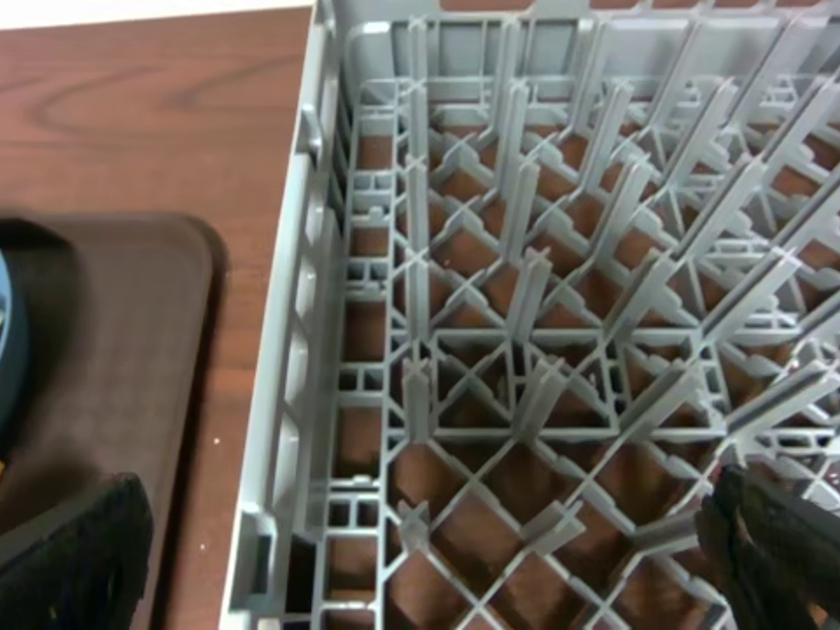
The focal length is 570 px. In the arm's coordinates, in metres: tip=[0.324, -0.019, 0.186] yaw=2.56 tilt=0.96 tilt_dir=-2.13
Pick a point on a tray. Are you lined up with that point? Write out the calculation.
Tray: pixel (126, 385)
Going straight down, the gripper lands at: (430, 600)
Error right in the picture ≈ -0.167 m
Error up in the picture ≈ 0.103 m
Picture right, in the arm's axes = (cos(yaw), sin(yaw)) = (cos(2.56), sin(2.56)) = (-0.836, 0.549)
Picture up, in the arm's axes = (-sin(yaw), cos(yaw)) = (-0.549, -0.836)
Move = error right × picture right + error up × picture up = -0.167 × (-0.836, 0.549) + 0.103 × (-0.549, -0.836) = (0.083, -0.178) m
Target = tip + move = (0.324, -0.019) + (0.083, -0.178) = (0.407, -0.197) m
Length of the move = √(0.083² + (-0.178)²) = 0.196 m
Lined up (within 0.02 m)? 0.196 ≥ 0.02, so no
